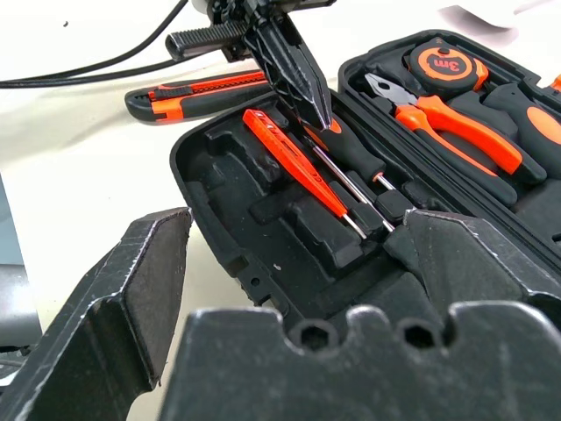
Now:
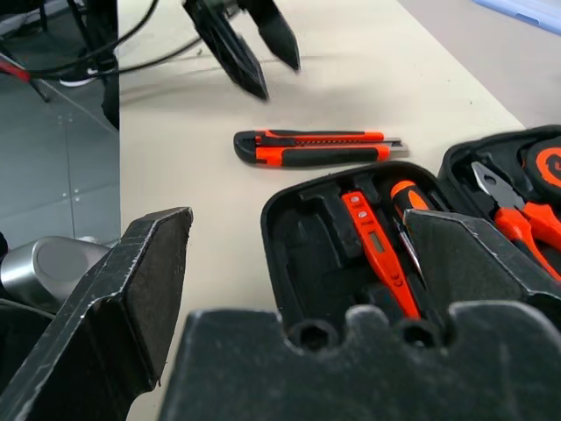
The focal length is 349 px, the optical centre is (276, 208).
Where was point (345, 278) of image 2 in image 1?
[272, 203]
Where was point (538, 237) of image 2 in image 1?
[435, 124]
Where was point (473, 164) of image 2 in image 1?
[367, 76]
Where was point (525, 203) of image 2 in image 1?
[417, 98]
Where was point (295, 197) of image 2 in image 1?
[203, 139]
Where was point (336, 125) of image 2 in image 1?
[231, 70]
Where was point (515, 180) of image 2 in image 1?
[405, 81]
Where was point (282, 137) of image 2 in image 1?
[177, 87]
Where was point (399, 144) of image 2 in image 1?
hidden
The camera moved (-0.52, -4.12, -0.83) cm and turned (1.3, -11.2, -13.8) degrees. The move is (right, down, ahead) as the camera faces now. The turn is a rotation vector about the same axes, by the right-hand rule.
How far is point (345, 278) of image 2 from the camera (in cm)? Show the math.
Same point in image 1: (272, 203)
Lens distortion: small
With the camera's turn undone = (272, 203) rotated by (-1.3, 11.2, 13.8) degrees = (341, 218)
Parallax in y = 218 - 278 = -60 px
Pixels from centre = 218 - 208 = 10 px
Depth = (focal length * move down - pixels from centre * move ahead) / parallax = (349 * (-4.12) - 10 * (-0.83)) / (-60) = (-1437.88 - (-8.3)) / (-60) = -1429.58 / (-60) = 23.8 cm
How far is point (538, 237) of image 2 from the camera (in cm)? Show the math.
Same point in image 1: (435, 124)
Lens distortion: small
With the camera's turn undone = (435, 124) rotated by (-1.3, 11.2, 13.8) degrees = (543, 176)
Parallax in y = 176 - 237 = -61 px
Pixels from centre = 176 - 208 = -32 px
Depth = (focal length * move down - pixels from centre * move ahead) / parallax = (349 * (-4.12) - (-32) * (-0.83)) / (-61) = (-1437.88 - 26.56) / (-61) = -1464.44 / (-61) = 24.0 cm
